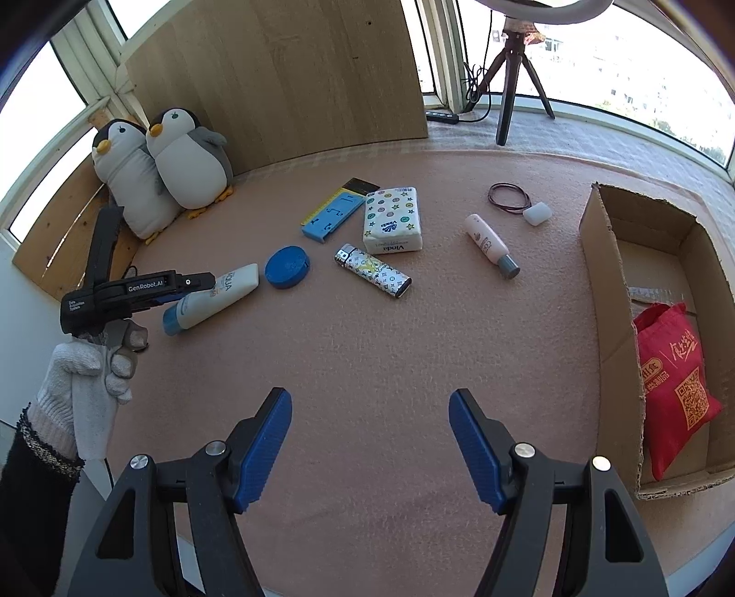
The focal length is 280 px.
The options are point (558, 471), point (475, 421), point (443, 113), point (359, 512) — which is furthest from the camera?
point (443, 113)

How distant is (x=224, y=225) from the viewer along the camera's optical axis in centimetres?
38.6

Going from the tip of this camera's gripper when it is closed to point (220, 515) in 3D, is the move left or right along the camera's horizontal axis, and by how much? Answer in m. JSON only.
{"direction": "left", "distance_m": 0.036}

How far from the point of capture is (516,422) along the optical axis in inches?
6.90

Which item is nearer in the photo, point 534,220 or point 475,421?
point 475,421

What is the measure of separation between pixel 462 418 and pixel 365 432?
0.396 ft

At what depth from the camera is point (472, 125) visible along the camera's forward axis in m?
0.369

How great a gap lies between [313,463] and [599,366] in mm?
242

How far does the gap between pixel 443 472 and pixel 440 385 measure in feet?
0.215

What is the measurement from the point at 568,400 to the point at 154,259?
637 mm

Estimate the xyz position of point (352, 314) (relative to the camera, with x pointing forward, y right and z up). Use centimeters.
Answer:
(25.2, -1.5, 0.4)

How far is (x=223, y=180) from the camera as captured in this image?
1.352 ft

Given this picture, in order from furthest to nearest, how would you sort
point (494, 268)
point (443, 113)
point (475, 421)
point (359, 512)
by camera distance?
point (443, 113), point (494, 268), point (359, 512), point (475, 421)

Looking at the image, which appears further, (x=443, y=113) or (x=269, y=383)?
(x=443, y=113)

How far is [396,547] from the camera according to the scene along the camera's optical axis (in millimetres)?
153

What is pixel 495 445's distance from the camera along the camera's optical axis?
7.5cm

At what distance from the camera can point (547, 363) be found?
188 mm

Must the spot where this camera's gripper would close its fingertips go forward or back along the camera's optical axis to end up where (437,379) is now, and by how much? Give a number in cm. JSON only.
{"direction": "forward", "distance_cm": 7.8}

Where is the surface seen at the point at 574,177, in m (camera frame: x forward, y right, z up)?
(0.267, 0.272, 0.187)

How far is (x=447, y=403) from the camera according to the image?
19.6 cm

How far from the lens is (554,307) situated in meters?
0.205

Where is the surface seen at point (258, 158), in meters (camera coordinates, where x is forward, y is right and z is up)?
(0.442, -0.207, 0.300)

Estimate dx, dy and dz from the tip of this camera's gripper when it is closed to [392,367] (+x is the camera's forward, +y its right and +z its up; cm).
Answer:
(9.1, 1.7, -0.2)

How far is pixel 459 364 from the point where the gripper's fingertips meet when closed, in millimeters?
104

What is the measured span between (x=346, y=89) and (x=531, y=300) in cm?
38.7

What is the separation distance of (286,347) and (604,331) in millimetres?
276
